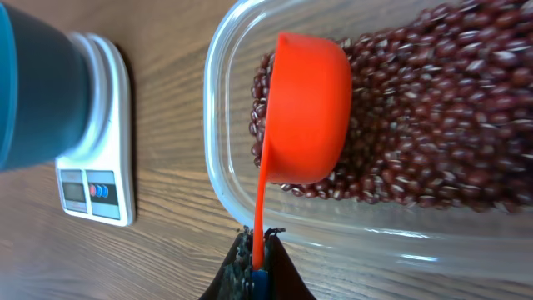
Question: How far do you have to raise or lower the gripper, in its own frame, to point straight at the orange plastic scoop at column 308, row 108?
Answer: Up by 4.5 cm.

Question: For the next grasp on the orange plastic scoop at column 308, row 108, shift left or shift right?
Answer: Right.

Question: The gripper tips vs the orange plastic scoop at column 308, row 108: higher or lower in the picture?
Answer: Lower.

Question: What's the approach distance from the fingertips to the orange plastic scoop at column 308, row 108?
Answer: Approx. 1.8 cm.

